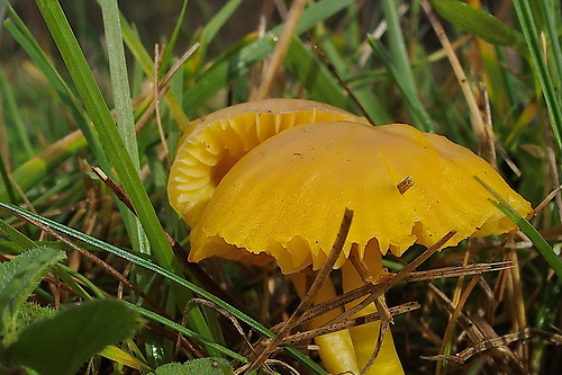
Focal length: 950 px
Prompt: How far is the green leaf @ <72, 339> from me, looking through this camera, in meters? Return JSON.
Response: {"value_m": 0.093}

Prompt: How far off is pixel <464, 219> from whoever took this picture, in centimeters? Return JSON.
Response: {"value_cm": 11.3}

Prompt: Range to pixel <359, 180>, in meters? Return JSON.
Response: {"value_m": 0.112}

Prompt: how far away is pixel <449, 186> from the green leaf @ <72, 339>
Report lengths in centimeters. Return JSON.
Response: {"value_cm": 4.8}

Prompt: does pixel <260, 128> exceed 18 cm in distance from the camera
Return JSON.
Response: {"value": false}

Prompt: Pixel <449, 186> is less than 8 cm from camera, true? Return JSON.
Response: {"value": false}

